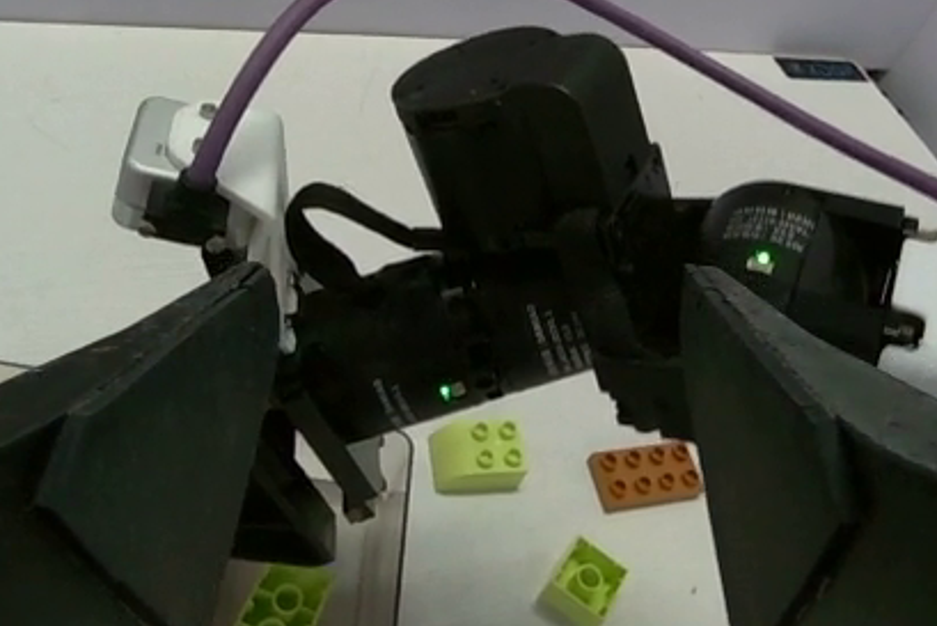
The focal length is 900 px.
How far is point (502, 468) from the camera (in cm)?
48.1
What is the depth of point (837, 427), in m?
0.081
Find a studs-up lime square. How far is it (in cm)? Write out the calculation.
Location: (475, 457)
Endpoints: (431, 456), (525, 456)
Apparent span = 525 - 431 = 94 px
Physical span ~ 5.1 cm
Depth = focal length * physical span / apparent span = 900 * 5.1 / 94 = 48.8 cm
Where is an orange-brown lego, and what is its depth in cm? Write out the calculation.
Location: (644, 475)
Endpoints: (640, 447), (650, 506)
Apparent span = sqrt((650 - 640)**2 + (506 - 447)**2) = 60 px
Physical span ~ 3.3 cm
Depth = focal length * physical span / apparent span = 900 * 3.3 / 60 = 49.5 cm
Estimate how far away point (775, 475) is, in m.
0.093
